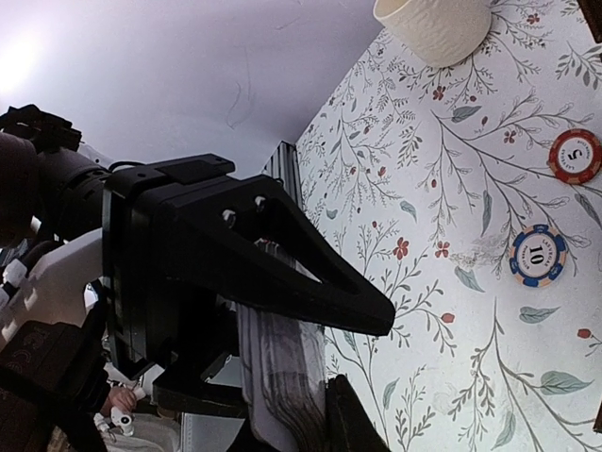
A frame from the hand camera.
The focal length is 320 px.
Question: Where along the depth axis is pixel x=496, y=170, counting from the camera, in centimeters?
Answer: Looking through the camera, pixel x=496, y=170 is about 20.7cm away.

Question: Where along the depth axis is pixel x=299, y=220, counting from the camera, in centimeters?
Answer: Looking through the camera, pixel x=299, y=220 is about 12.8cm away.

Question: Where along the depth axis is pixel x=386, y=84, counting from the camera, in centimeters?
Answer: Looking through the camera, pixel x=386, y=84 is about 37.9cm away.

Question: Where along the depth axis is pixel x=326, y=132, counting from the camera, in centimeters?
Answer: Looking through the camera, pixel x=326, y=132 is about 48.9cm away.

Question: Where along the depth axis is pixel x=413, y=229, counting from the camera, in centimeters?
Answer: Looking through the camera, pixel x=413, y=229 is about 26.8cm away.

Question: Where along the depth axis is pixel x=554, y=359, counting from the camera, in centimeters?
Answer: Looking through the camera, pixel x=554, y=359 is about 13.1cm away.

